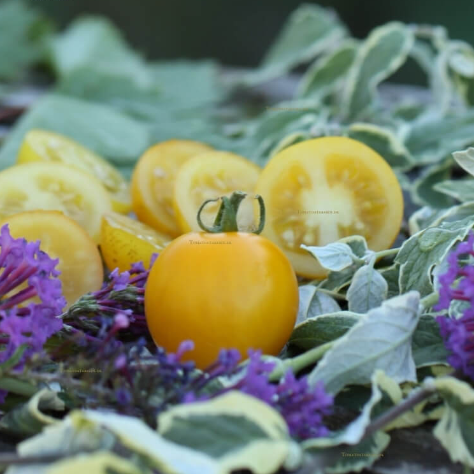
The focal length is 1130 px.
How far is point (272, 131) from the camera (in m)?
0.35
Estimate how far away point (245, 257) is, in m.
0.23
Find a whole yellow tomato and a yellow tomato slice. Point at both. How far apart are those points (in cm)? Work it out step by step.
Whole yellow tomato: pixel (221, 290), depth: about 22.8 cm
Yellow tomato slice: pixel (329, 198), depth: about 26.8 cm
Difference across the image: about 3.0 cm
Depth difference = 26.8 - 22.8 = 4.0 cm
Total distance = sqrt(difference across the image^2 + depth difference^2) = sqrt(3.0^2 + 4.0^2) = 5.0 cm
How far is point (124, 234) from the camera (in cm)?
26.7
